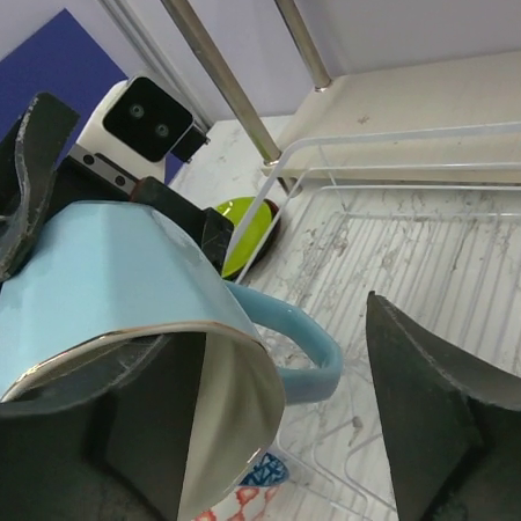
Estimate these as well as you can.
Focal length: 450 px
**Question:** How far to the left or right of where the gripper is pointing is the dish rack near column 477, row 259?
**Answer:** 0.187 m right

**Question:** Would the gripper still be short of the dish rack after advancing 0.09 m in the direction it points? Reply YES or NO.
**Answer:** YES

